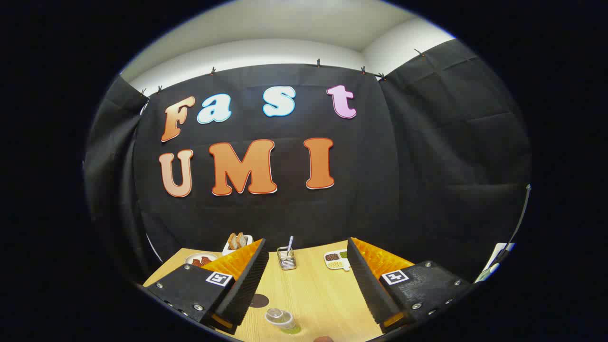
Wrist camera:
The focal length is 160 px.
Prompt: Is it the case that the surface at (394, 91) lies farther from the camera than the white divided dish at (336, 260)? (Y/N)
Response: Y

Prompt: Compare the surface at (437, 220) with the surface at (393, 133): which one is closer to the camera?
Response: the surface at (437, 220)

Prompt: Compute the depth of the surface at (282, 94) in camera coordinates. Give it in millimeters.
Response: 773 millimeters

